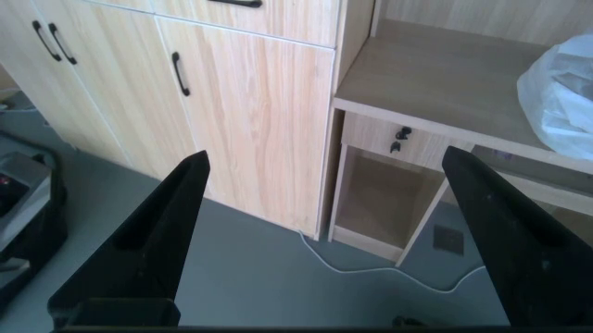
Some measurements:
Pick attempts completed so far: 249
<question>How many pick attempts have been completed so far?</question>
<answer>249 pick attempts</answer>
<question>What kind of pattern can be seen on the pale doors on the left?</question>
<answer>The pale doors have a light wood-grain pattern.</answer>
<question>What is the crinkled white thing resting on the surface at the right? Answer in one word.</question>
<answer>Bag</answer>
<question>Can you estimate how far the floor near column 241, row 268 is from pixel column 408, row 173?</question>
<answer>It comes to 0.665 m.</answer>
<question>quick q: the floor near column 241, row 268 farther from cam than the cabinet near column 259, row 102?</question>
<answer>yes</answer>
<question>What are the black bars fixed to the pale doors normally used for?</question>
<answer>They are handles used for pulling the doors open.</answer>
